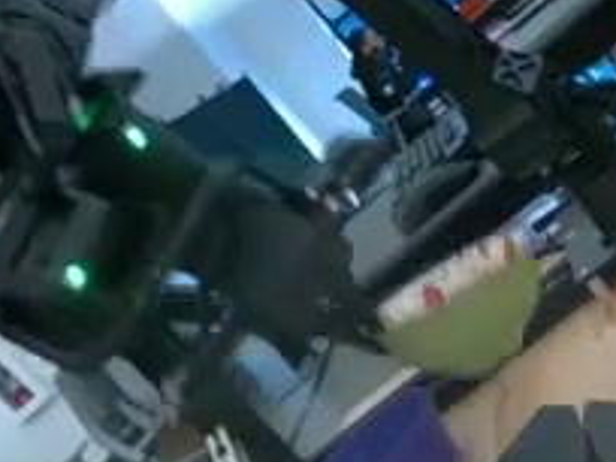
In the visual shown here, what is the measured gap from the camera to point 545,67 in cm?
71.5

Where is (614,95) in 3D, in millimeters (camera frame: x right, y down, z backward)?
(237, -106, -738)

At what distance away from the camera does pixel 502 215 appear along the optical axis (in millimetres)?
1102

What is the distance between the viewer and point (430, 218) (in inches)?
44.91

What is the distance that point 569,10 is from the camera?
38.39 inches

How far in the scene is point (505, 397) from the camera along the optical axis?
71.4 centimetres

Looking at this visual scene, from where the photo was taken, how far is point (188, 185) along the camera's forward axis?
0.523 meters

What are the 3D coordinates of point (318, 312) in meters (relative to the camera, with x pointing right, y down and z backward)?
(0.008, 0.045, -0.547)

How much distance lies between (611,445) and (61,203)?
425 mm

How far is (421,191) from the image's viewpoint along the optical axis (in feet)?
3.858

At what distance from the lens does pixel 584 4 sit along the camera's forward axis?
3.204 feet

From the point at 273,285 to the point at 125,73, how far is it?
0.133m

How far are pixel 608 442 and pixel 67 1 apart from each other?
18.96 inches

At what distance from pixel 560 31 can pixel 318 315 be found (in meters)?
0.541

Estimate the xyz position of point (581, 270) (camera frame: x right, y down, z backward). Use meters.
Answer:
(0.214, 0.031, -0.747)

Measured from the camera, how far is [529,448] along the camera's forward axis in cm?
8.8
